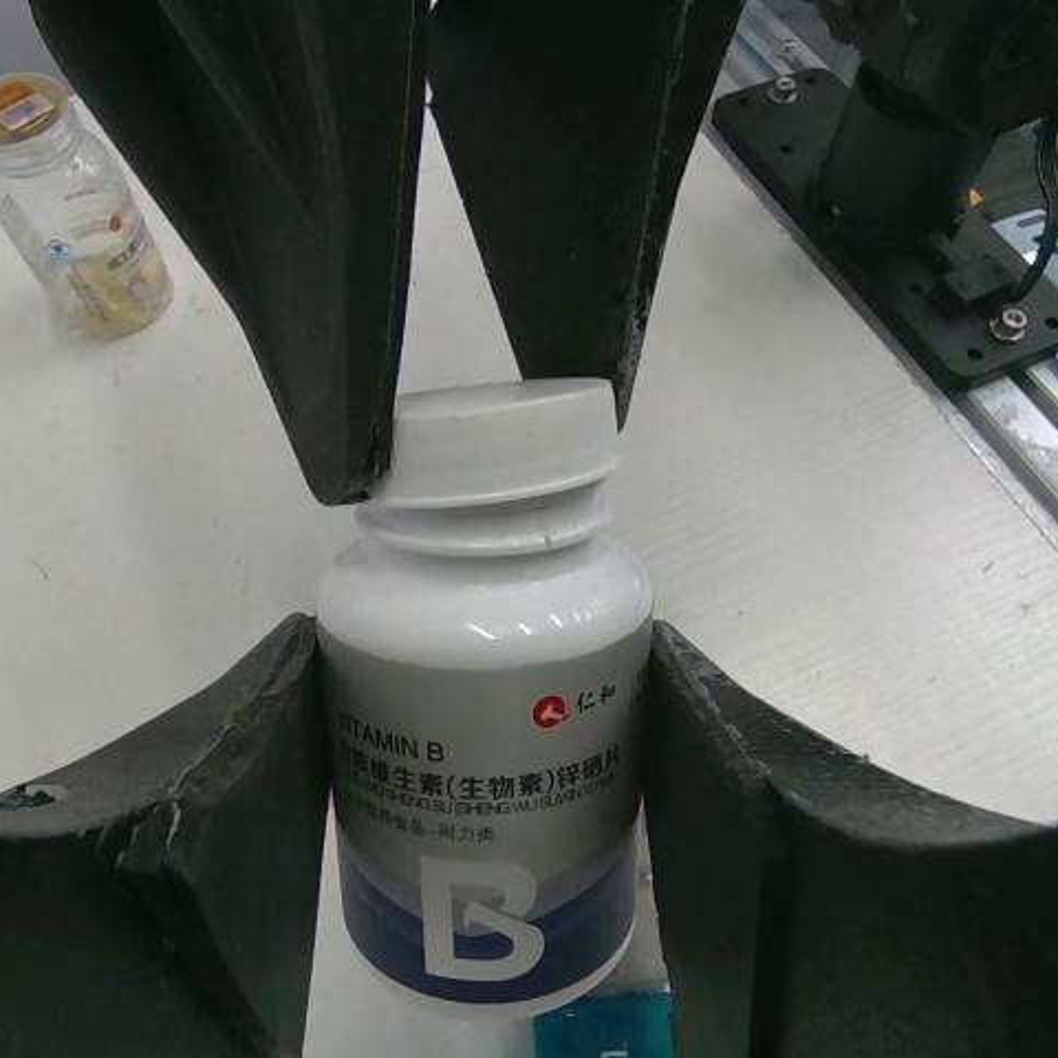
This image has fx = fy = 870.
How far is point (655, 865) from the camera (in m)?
0.13
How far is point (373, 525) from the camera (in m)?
0.11
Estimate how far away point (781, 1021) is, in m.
0.07
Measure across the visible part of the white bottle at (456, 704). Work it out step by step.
Real size ≈ 4.3 cm
Edge pixels: (331, 716), (638, 689)
Apparent size = √((638 − 331)² + (716 − 689)²) = 308 px
